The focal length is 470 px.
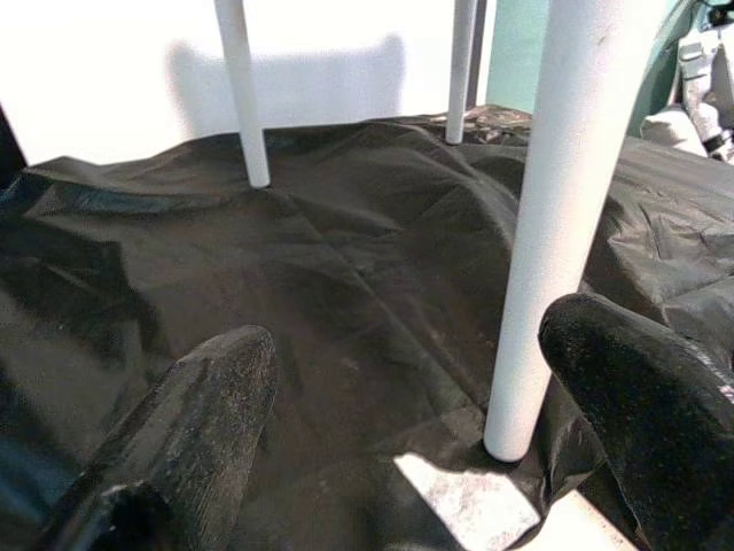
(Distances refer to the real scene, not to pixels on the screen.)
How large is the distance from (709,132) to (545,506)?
109.2 cm

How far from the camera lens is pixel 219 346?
0.283 feet

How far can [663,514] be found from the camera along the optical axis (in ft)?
0.219

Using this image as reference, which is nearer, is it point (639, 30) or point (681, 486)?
point (681, 486)

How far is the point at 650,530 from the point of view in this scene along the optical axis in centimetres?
6.9

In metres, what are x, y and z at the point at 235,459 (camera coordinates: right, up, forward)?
(-0.023, -0.031, 0.078)

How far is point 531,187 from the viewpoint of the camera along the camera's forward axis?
0.176 m

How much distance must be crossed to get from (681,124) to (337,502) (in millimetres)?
1124

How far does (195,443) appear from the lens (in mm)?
65

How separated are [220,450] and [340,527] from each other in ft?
0.581

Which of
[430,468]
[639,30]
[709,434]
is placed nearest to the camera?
[709,434]

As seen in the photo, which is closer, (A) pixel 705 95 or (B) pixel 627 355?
(B) pixel 627 355

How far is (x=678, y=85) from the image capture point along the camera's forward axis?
3.290 ft

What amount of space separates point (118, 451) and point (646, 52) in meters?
0.182

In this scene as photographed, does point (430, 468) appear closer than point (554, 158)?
No

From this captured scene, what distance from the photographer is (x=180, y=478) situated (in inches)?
2.40

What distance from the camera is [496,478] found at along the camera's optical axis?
0.816 ft

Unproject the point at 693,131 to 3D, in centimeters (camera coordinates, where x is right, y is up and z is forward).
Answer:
(69.6, 31.2, 101.6)

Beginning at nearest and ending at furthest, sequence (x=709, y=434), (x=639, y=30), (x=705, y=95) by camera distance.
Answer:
1. (x=709, y=434)
2. (x=639, y=30)
3. (x=705, y=95)

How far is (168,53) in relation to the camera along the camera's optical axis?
0.615m

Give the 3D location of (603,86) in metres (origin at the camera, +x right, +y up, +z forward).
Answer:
(0.075, 0.062, 0.153)

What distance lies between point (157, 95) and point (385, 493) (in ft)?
1.990

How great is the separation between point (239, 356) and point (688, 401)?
0.230ft
